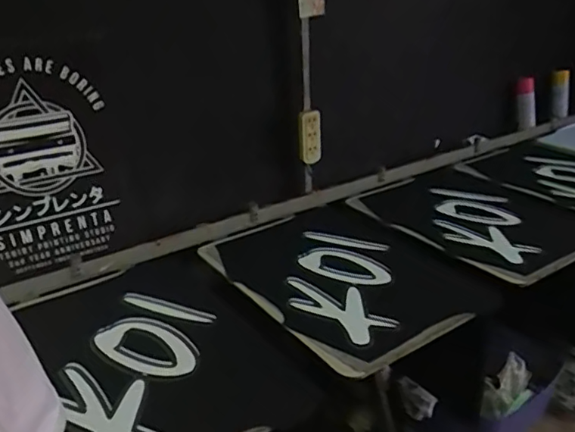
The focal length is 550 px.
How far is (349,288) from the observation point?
44.05 inches

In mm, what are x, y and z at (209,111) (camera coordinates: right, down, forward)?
(-214, -287, 1522)

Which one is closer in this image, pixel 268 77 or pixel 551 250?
pixel 551 250

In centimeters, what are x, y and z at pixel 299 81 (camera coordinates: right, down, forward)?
(3.3, -35.5, 146.0)

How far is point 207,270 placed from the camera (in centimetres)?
121.4

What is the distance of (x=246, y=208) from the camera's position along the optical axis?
4.604ft

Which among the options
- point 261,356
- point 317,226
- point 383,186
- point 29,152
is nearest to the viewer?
point 261,356

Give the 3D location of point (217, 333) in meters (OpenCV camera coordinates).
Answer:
(-0.135, 0.225, 1.063)

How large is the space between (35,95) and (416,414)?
128.1 centimetres

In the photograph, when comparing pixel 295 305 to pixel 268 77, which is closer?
pixel 295 305

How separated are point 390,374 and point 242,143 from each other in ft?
2.530

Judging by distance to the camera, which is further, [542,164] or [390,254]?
[542,164]

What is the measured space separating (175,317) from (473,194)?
0.868m

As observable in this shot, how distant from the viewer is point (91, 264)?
1225mm

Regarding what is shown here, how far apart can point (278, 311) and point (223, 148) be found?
0.591m

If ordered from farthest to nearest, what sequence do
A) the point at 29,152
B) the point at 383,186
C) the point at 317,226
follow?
1. the point at 383,186
2. the point at 317,226
3. the point at 29,152

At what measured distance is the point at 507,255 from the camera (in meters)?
1.246

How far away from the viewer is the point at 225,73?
1.495m

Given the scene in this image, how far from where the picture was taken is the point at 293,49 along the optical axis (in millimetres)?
1438

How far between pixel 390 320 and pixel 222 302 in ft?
1.093

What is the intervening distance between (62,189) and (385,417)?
43.77 inches

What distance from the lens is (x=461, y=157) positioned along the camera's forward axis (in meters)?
1.950

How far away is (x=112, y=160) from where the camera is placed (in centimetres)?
124.6
